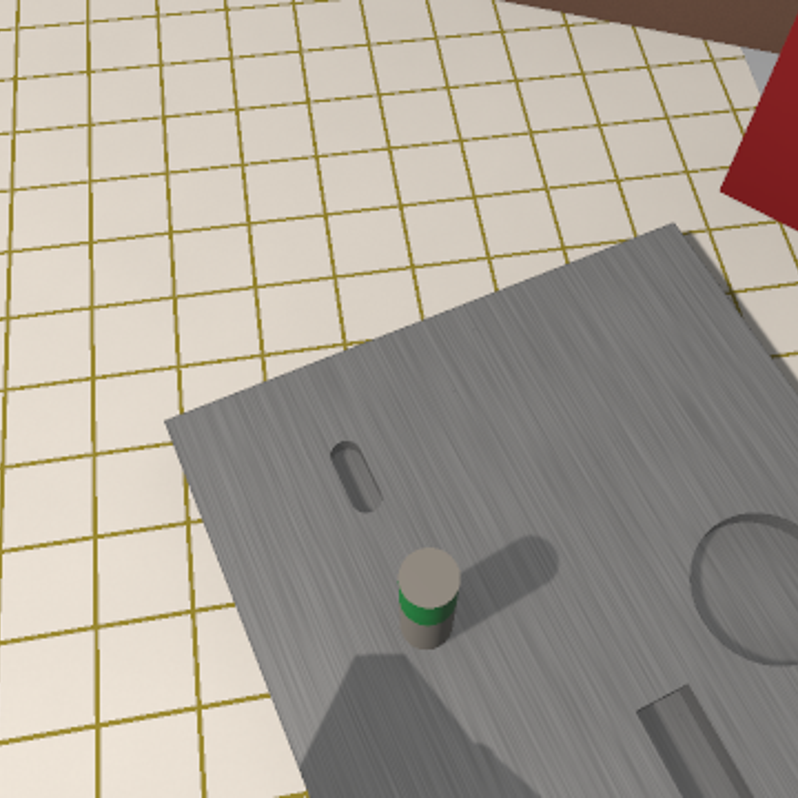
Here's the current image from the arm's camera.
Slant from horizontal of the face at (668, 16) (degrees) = 90
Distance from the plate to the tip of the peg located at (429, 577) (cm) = 3
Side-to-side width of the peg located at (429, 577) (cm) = 1
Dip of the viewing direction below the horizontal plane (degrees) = 63
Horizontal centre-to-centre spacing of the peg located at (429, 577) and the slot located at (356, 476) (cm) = 3
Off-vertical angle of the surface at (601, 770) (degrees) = 90
